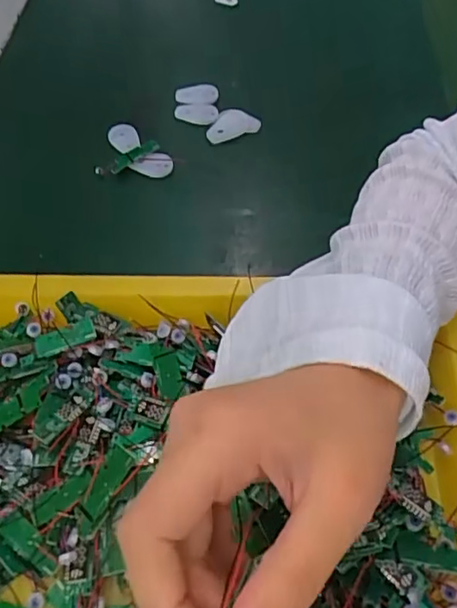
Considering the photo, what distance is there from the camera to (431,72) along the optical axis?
0.939m

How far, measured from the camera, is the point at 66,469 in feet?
0.951

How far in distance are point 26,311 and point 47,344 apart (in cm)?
3.5

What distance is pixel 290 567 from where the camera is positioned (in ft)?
0.532

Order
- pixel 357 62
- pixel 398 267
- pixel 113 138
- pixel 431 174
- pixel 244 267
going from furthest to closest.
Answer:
pixel 357 62
pixel 113 138
pixel 244 267
pixel 431 174
pixel 398 267

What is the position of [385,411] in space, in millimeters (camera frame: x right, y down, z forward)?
(54, 37, 200)

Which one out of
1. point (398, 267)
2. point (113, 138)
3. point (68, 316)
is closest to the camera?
point (398, 267)

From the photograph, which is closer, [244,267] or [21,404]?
[21,404]

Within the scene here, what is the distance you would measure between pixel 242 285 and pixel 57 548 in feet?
0.538

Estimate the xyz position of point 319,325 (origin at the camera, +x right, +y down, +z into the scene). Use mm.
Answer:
(37, 9, 234)

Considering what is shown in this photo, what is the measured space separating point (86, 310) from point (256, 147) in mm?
205

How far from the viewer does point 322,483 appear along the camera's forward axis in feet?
0.564

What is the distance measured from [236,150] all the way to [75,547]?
30.0 cm

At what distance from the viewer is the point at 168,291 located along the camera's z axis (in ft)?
1.104

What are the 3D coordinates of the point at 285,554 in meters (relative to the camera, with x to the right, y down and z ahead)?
(0.016, 0.070, 0.164)

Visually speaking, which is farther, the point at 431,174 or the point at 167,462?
the point at 431,174

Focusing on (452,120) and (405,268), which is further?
(452,120)

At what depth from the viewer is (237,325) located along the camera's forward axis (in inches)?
11.01

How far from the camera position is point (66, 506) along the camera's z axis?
28.2 cm

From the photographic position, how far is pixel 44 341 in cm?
32.0

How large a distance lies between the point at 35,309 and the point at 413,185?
226 millimetres

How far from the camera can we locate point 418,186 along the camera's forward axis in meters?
0.294

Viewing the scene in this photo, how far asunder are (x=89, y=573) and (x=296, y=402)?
15.5 centimetres
